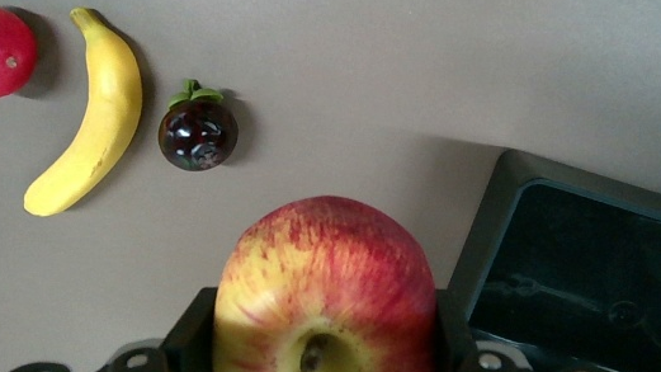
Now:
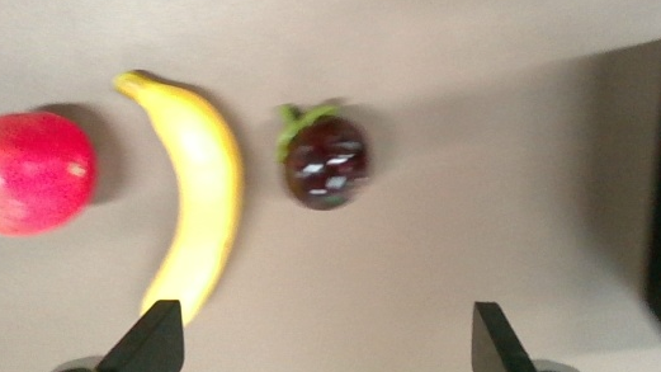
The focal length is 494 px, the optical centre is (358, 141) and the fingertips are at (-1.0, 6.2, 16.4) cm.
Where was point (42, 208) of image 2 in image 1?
out of view
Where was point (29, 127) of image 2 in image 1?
out of view
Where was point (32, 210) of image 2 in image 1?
out of view
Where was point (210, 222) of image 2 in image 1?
[95, 144]
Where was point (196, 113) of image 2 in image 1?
[117, 59]
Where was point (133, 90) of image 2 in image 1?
[81, 23]
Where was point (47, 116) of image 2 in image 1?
[10, 16]
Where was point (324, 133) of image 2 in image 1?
[198, 110]
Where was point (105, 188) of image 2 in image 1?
[35, 87]
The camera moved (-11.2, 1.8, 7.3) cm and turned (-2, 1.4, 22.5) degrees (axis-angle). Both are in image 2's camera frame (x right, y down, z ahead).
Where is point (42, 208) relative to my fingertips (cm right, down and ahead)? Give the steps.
Same point in image 1: out of view, so can't triangulate
Depth by eye ≈ 29.0 cm
Right of the camera ≈ -18.8 cm
Down from the camera ≈ 4.0 cm
Offset = (right, down, depth) − fingertips = (-18.8, 4.0, 29.0) − (-1.0, 6.2, 16.4) = (-17.8, -2.2, 12.6) cm
Between the fingers? no
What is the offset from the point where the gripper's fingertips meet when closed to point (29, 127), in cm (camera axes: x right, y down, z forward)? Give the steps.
Same point in image 1: out of view, so can't triangulate
Depth by eye ≈ 29.0 cm
Right of the camera ≈ -19.5 cm
Down from the camera ≈ -0.8 cm
Offset = (right, down, depth) − fingertips = (-19.5, -0.8, 29.0) − (-1.0, 6.2, 16.4) = (-18.5, -7.0, 12.6) cm
Between the fingers? no
